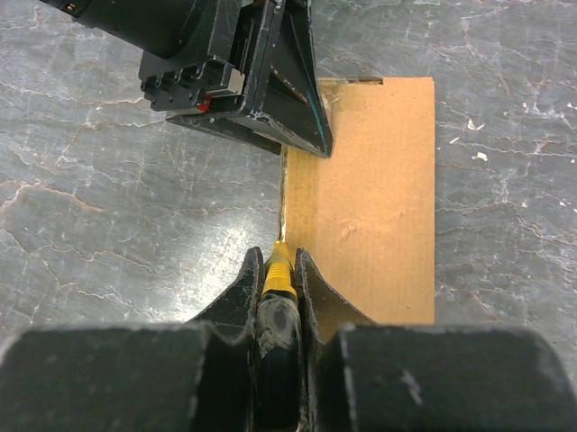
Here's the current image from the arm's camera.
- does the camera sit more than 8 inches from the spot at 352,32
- Yes
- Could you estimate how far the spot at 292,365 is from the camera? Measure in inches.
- I'd estimate 3.1 inches.
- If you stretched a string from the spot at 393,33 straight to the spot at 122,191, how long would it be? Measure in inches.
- Looks like 10.0 inches.
